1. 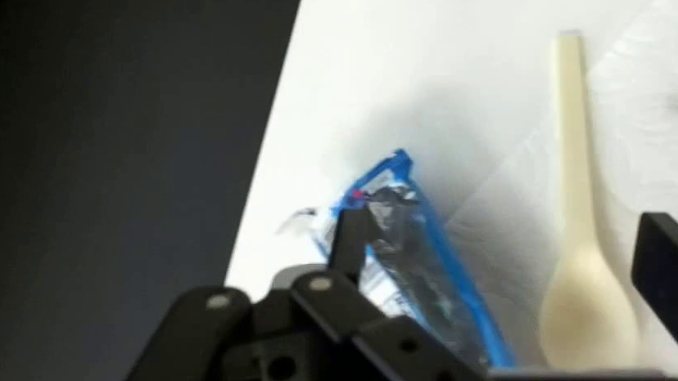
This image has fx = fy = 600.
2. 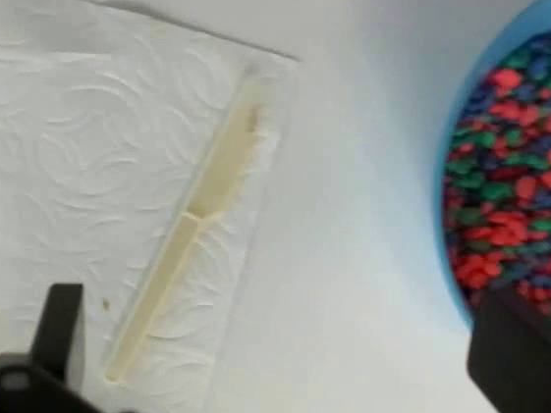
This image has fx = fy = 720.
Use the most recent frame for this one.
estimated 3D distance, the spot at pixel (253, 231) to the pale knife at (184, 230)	3.1 centimetres
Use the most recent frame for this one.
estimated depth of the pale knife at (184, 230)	31.9 centimetres
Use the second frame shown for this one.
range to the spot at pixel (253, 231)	32.7 centimetres
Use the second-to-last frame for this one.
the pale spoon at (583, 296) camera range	23.2 centimetres
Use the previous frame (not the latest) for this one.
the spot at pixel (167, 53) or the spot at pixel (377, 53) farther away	The spot at pixel (167, 53)
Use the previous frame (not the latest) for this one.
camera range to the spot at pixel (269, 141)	30.0 centimetres
